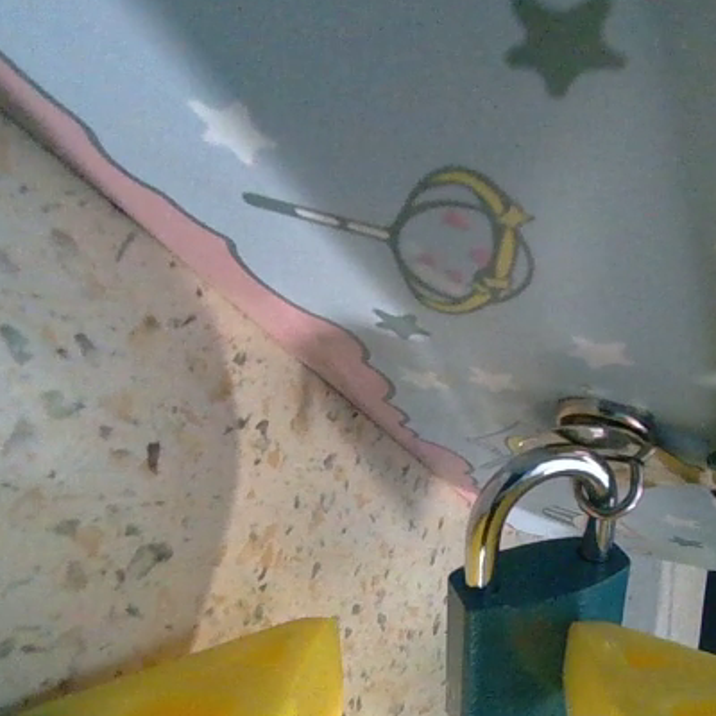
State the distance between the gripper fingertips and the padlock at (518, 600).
Around 0.5 inches, I'd say.
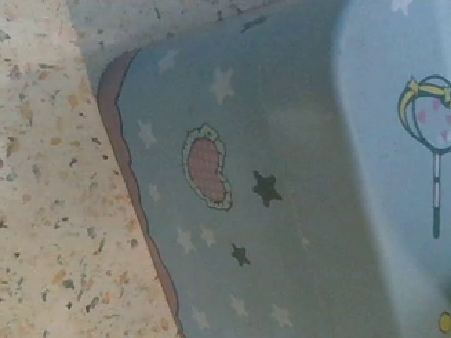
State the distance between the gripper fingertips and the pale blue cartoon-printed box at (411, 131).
Around 1.8 inches, I'd say.
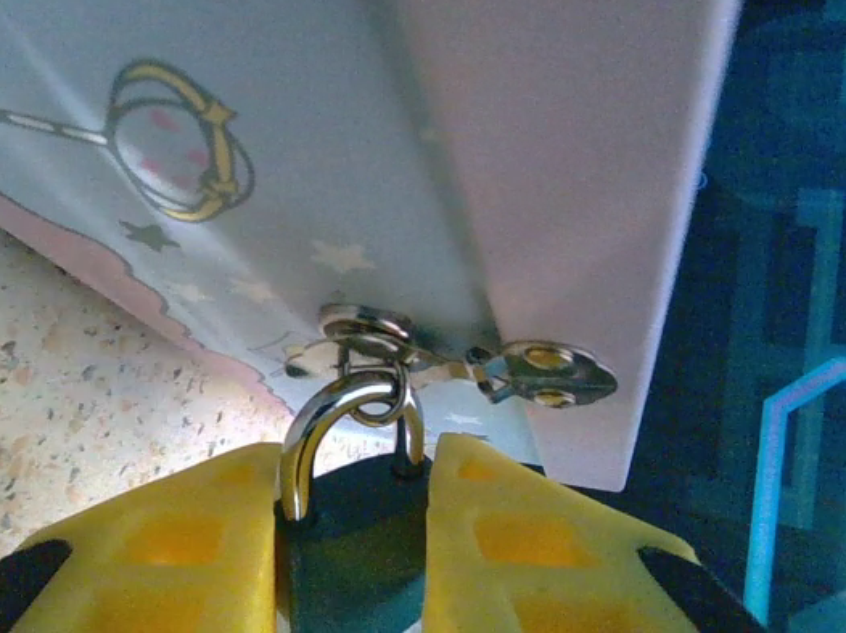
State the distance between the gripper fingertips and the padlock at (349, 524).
Around 0.5 inches, I'd say.
